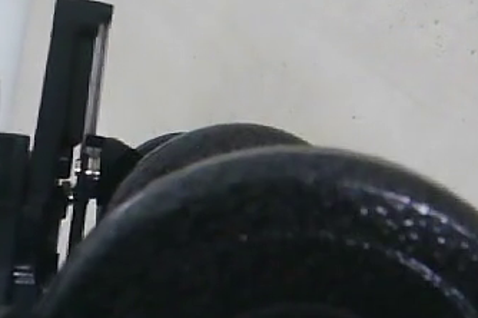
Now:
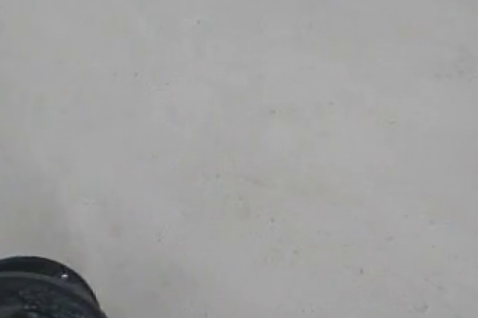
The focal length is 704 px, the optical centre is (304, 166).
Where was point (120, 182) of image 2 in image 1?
[315, 35]
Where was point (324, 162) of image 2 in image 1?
out of view
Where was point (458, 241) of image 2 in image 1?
out of view
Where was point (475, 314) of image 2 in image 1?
out of view
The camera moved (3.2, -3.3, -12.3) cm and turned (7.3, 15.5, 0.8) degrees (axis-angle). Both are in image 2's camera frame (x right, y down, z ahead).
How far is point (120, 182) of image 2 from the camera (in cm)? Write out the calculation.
Same point in image 1: (315, 35)
Lens distortion: small
Corrected for the turn = (315, 35) rotated by (-7.3, -15.5, -0.8) degrees = (120, 125)
Parallax in y = 125 - 182 = -57 px
Pixels from centre = 125 - 166 = -41 px
Depth = (focal length * move down - pixels from centre * move ahead) / parallax = (704 * (-3.3) - (-41) * (-12.3)) / (-57) = (-2323.2 - 504.3) / (-57) = -2827.5 / (-57) = 49.6 cm
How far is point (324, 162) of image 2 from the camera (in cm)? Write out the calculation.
Same point in image 1: out of view, so can't triangulate
Estimated depth: about 37.7 cm
